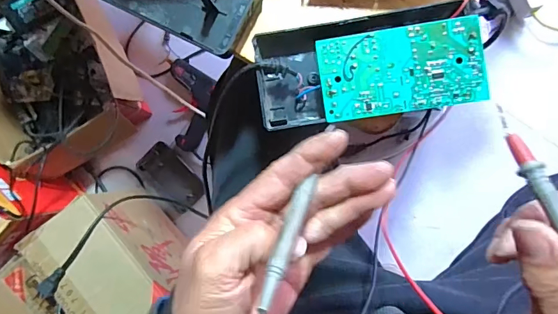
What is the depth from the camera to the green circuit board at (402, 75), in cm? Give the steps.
Edge pixels: (320, 85), (485, 58)
Physical size across the view: about 13.2 cm
Apparent size = sqrt((485 - 320)^2 + (85 - 58)^2) = 167 px
Focal length: about 430 px
Distance from the camera = focal length * physical size / apparent size = 430 * 13.2 / 167 = 34.0 cm
